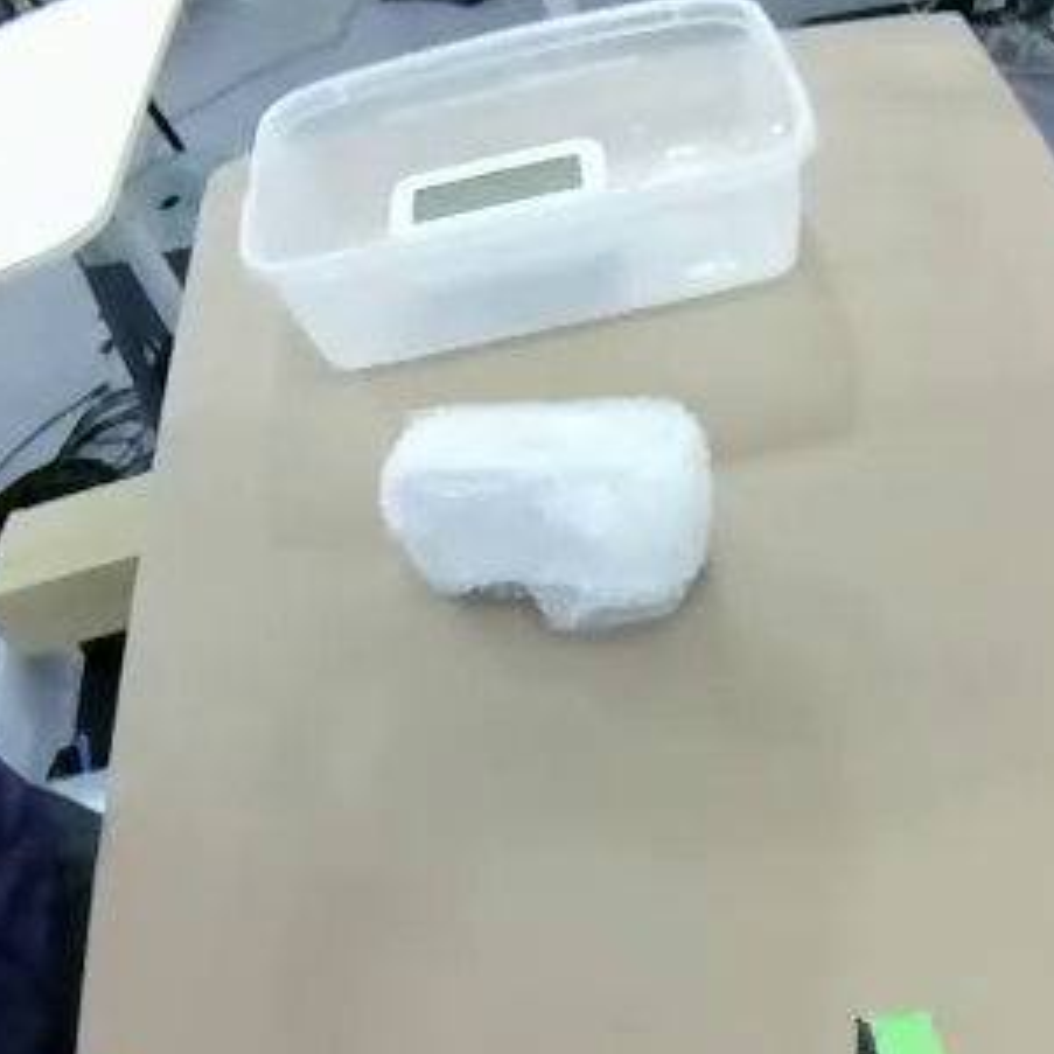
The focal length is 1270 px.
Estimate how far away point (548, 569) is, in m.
0.580
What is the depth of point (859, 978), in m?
0.489
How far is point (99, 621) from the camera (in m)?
1.790
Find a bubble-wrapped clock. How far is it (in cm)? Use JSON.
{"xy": [551, 509], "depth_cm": 56.1}
